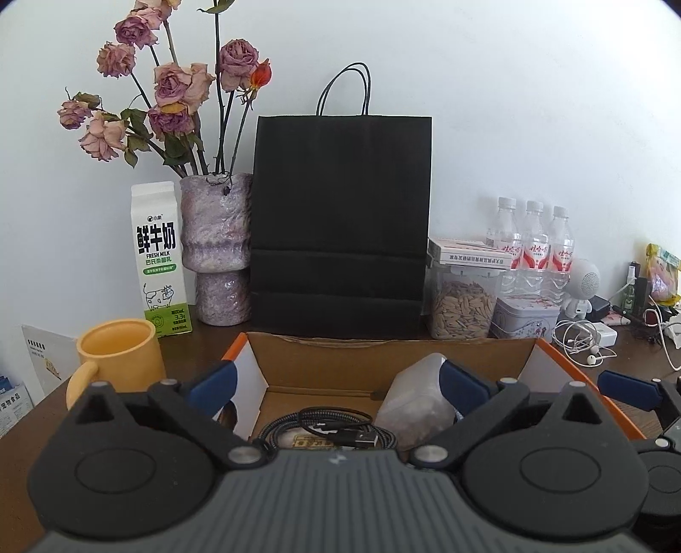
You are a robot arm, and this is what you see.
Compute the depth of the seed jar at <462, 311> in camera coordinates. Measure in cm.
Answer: about 44.7 cm
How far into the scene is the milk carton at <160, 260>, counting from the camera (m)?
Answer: about 0.408 m
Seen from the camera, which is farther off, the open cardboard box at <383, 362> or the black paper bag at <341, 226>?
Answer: the black paper bag
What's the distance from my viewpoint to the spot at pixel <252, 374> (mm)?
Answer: about 302 mm
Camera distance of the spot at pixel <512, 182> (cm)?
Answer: about 50.1 cm
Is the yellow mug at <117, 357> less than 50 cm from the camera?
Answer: yes
